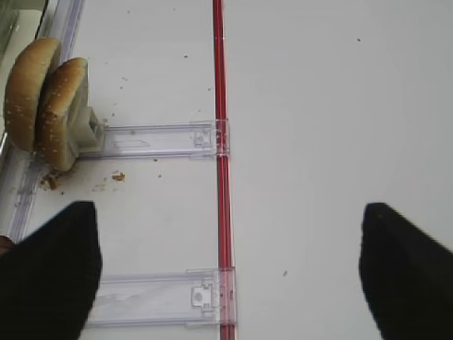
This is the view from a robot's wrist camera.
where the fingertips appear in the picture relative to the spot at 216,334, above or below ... above
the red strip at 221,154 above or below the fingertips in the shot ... above
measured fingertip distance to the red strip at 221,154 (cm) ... 28.5
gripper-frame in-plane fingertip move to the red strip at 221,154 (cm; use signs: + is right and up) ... (-0.7, -11.0)
